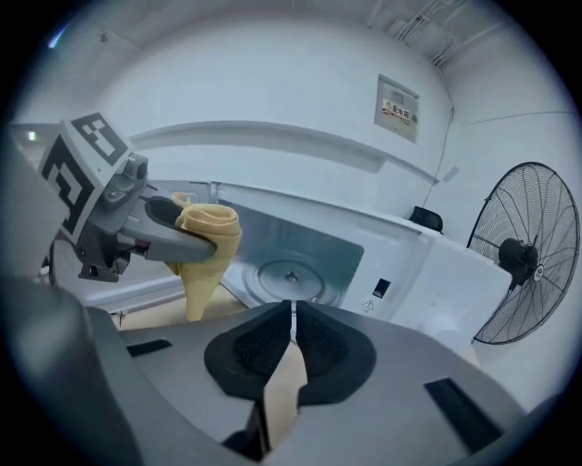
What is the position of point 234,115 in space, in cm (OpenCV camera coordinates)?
(-43.8, -88.3, 79.1)

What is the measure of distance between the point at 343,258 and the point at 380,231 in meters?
0.321

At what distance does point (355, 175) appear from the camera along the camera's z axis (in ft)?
3.445

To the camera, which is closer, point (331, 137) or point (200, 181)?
point (200, 181)

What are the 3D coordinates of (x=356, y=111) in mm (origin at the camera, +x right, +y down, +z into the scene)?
(477, -920, 779)

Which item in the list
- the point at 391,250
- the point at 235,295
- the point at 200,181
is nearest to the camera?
the point at 391,250

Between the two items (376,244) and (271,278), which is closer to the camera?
(376,244)

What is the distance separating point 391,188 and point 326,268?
1122mm

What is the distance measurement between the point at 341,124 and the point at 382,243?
3.626ft

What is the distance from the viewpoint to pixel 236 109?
776mm

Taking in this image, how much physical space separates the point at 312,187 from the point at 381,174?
623mm

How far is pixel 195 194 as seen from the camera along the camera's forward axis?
8.98 inches

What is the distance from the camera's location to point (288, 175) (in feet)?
3.507

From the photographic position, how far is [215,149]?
3.219 feet

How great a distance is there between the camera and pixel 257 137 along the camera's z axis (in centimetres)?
95.8

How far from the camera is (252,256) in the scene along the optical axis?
409 millimetres

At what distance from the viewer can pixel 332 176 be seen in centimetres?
106.4
